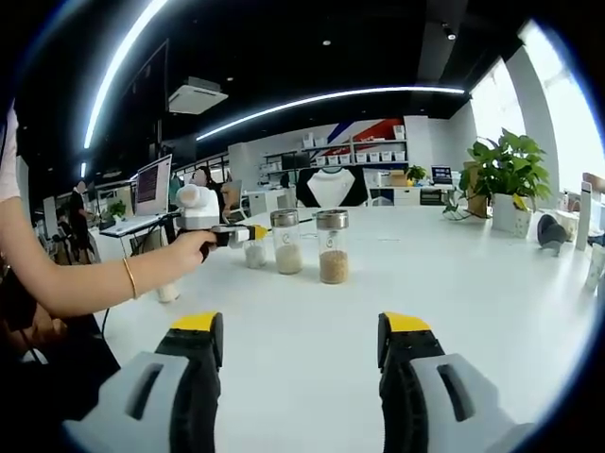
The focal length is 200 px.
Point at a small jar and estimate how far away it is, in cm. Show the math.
Position in the image: (333, 222)
Edge pixels: (319, 246), (345, 246)
Apparent span = 345 − 319 = 26 px
True span ≈ 4.2 cm
Depth = focal length × true span ÷ apparent span = 200 × 4.2 ÷ 26 = 32.3 cm
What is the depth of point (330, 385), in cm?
14.0
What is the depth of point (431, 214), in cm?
76.0
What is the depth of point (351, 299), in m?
0.281
